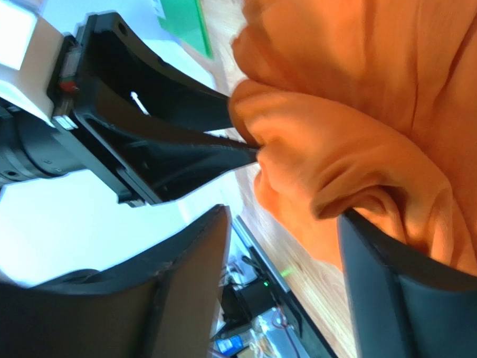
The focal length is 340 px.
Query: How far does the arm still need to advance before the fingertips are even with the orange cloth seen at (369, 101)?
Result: About 6.2 centimetres
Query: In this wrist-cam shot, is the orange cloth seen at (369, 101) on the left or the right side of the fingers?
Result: Right
